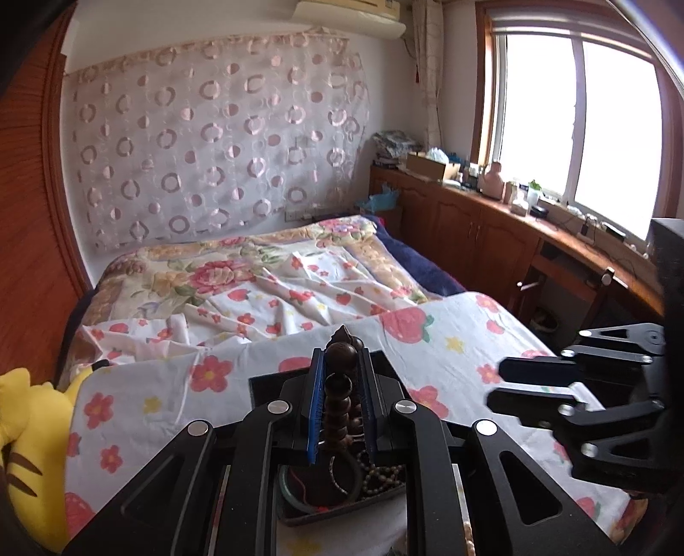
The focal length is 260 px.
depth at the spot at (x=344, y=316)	76.4 cm
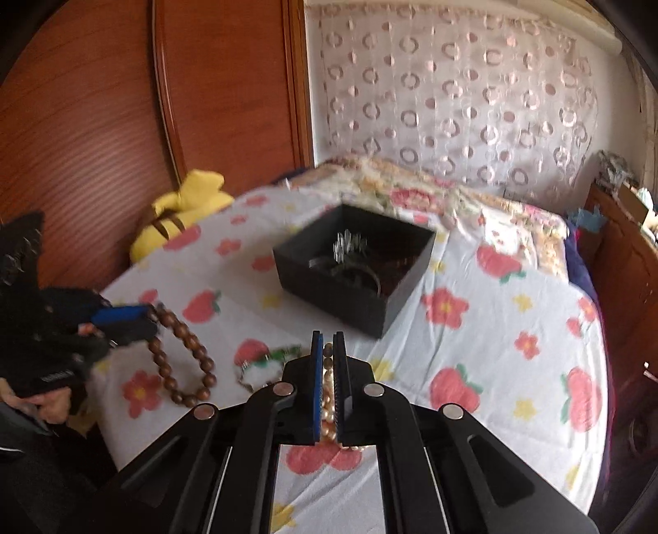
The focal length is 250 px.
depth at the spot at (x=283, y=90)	100.6 cm
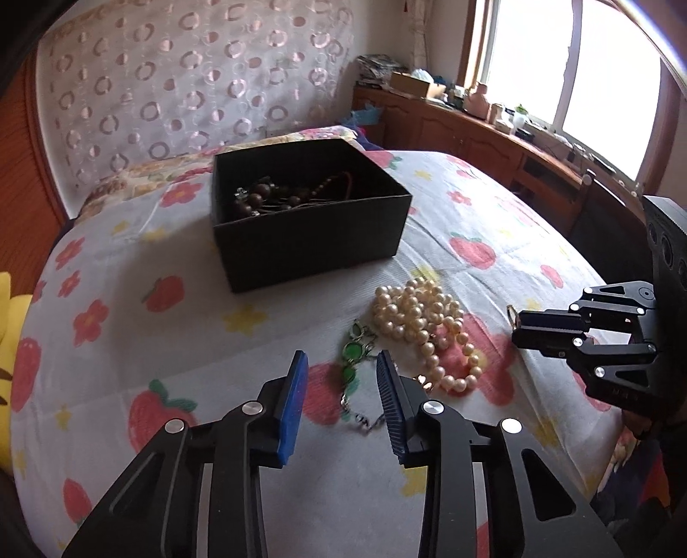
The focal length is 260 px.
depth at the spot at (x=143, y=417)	10.5 cm
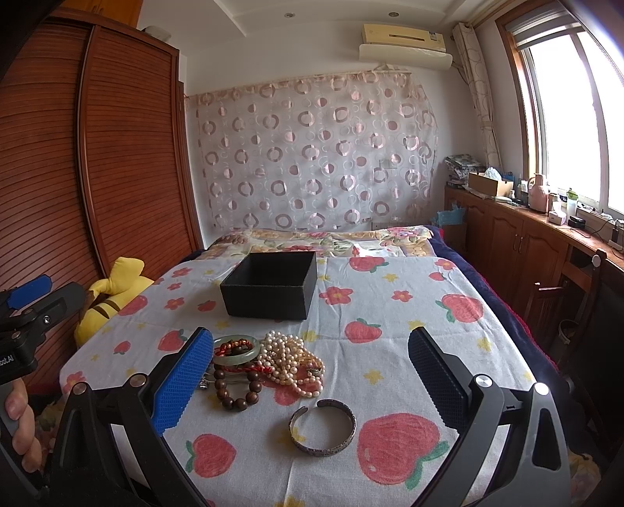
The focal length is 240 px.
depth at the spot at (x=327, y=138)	193.5 cm
